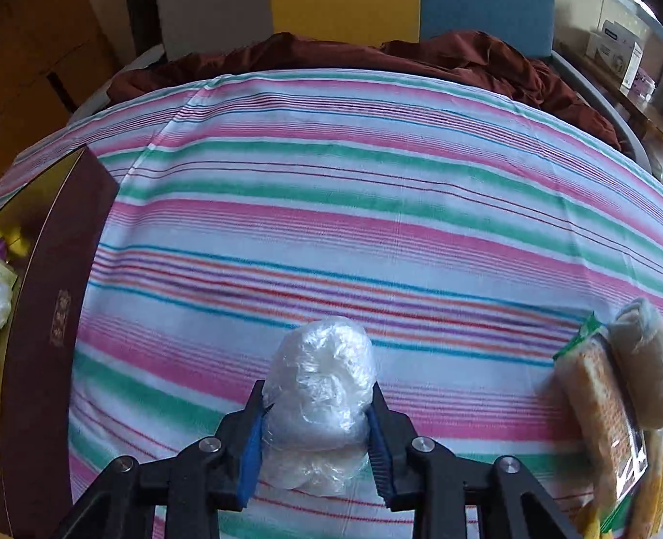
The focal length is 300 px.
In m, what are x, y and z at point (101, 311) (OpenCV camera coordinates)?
(-0.143, 0.021, 0.144)

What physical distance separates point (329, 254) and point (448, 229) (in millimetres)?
70

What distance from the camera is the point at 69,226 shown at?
13.9cm

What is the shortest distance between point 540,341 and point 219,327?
16.8 cm

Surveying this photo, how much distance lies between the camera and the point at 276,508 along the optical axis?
0.093 meters

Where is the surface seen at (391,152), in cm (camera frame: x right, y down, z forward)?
(4.2, -8.4, 19.6)

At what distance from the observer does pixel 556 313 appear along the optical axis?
13.4 centimetres

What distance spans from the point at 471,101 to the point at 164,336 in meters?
0.324

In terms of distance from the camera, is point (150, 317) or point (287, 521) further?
point (150, 317)

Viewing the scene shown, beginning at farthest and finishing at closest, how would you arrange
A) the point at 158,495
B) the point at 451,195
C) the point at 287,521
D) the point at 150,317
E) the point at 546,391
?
the point at 451,195 > the point at 150,317 > the point at 546,391 > the point at 287,521 > the point at 158,495

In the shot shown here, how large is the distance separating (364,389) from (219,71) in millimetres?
420

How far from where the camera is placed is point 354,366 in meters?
0.089

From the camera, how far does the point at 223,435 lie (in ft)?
0.242

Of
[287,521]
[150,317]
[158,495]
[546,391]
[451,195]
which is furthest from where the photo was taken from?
[451,195]

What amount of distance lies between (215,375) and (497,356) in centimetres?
13.6

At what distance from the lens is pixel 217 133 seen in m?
0.220

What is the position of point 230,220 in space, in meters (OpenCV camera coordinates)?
(-0.060, -0.030, 0.170)

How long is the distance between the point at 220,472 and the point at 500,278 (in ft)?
0.516

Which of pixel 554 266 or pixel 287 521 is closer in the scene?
pixel 287 521

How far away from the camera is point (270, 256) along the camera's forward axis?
6.11 inches

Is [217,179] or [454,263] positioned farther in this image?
[217,179]

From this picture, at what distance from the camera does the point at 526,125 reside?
0.736 ft

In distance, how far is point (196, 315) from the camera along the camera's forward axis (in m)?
0.139
